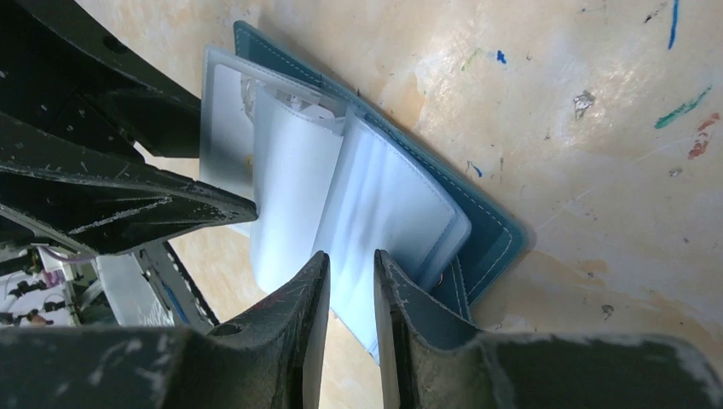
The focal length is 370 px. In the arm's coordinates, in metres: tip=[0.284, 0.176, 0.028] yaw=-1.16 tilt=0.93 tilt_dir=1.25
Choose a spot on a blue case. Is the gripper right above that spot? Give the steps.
Blue case: at (495, 244)
Going straight down, the gripper lands at: (362, 253)
Error right in the picture ≈ 0.053 m
Error up in the picture ≈ 0.018 m
Picture right, in the arm's axes = (cos(yaw), sin(yaw)) = (cos(-1.16), sin(-1.16)) = (0.399, -0.917)
Picture up, in the arm's axes = (-sin(yaw), cos(yaw)) = (0.917, 0.399)
Move = error right · picture right + error up · picture up = 0.053 · (0.399, -0.917) + 0.018 · (0.917, 0.399) = (0.038, -0.041) m
Target = tip + move = (0.284, 0.176) + (0.038, -0.041) = (0.322, 0.135) m
Distance to move = √(0.038² + (-0.041)²) = 0.056 m
Lined up (within 0.02 m)? 0.056 ≥ 0.02, so no
